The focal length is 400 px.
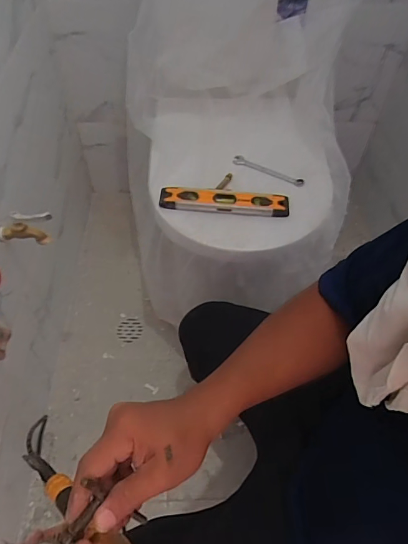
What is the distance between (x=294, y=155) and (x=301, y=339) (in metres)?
0.444

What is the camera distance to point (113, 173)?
1.251 meters

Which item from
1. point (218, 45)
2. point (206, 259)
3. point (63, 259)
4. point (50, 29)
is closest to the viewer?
point (206, 259)

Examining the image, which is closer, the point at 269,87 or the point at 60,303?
the point at 269,87

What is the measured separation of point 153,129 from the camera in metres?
0.807

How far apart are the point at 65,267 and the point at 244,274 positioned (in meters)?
0.586

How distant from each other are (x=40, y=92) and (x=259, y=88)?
510 mm

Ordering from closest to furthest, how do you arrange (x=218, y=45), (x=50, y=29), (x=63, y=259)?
(x=218, y=45), (x=50, y=29), (x=63, y=259)

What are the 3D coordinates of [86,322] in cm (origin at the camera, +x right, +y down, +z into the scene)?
(-29.9, 12.8, 102.5)

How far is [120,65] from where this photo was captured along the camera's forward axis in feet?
3.284

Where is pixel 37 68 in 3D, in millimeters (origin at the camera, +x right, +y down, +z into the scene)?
(-369, -451, 894)

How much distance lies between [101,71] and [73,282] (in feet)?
1.768

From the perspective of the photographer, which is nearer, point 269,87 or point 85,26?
point 269,87

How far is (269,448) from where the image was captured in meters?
0.560

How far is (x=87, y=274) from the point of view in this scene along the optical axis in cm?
108.4

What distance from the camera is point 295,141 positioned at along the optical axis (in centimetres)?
78.2

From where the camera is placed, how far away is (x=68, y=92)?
3.343 ft

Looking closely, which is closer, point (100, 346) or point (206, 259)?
point (206, 259)

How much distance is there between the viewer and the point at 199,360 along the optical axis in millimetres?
691

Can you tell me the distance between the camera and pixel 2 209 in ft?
2.213

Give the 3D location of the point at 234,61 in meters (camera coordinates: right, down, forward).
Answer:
(0.060, -0.414, 0.792)

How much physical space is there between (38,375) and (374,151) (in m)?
1.113

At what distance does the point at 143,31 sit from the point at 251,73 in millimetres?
229
